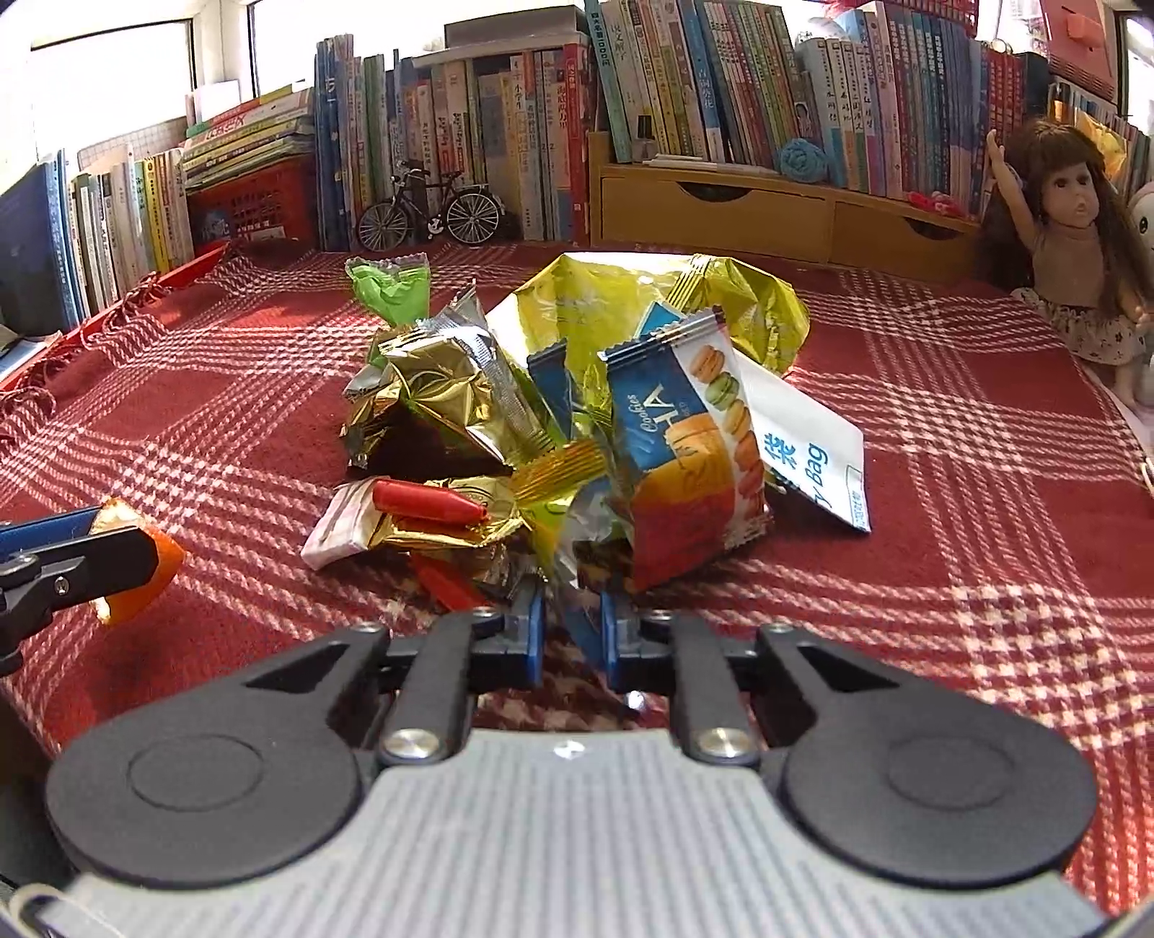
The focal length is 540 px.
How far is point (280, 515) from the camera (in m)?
0.212
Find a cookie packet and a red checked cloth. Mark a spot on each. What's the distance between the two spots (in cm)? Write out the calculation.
Cookie packet: at (686, 460), depth ≈ 15.7 cm
Red checked cloth: at (1003, 574), depth ≈ 16.3 cm
Offset across the image ≈ 14.9 cm
Depth offset = 16.3 - 15.7 = 0.6 cm
Total distance = √(offset across the image² + depth offset²) = √(14.9² + 0.6²) = 14.9 cm
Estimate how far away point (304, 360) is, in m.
0.329
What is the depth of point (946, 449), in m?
0.231
